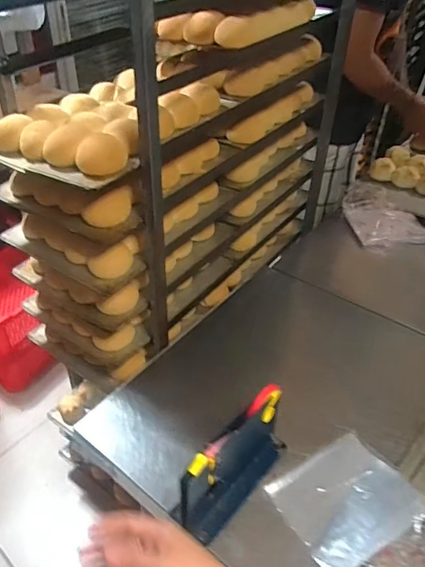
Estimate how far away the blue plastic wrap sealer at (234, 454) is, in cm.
66.2
